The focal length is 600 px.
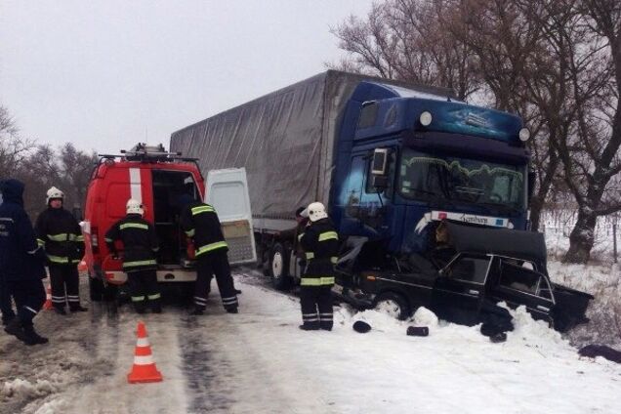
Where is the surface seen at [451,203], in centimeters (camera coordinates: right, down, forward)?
(207, -5, 884)

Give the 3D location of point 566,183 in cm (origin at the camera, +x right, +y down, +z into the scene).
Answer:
(735, -69, 1725)

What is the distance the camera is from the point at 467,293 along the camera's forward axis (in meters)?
7.65

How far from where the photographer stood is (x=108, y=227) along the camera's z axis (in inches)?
343

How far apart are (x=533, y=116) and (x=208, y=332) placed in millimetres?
13632

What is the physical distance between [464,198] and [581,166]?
10.5m

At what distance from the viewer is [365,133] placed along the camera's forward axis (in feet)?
31.7

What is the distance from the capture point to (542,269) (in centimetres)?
832

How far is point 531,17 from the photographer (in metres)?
16.4

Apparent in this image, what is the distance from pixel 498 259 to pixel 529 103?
1053cm

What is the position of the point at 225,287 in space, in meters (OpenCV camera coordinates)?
(-1.23, 1.16, 8.66)

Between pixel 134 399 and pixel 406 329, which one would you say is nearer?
pixel 134 399

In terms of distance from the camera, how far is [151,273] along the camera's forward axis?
8.57 metres

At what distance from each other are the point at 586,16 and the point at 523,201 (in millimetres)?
9901

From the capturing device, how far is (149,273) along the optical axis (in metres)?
8.55

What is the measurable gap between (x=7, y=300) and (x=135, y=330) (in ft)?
5.02

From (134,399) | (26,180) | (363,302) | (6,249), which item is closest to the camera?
(134,399)

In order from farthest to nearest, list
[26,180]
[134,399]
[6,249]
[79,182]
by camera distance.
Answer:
[79,182] → [26,180] → [6,249] → [134,399]

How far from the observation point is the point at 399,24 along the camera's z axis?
2789 cm

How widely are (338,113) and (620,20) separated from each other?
34.2ft

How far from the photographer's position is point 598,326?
344 inches

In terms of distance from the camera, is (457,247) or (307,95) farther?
(307,95)

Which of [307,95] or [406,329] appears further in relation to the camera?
[307,95]
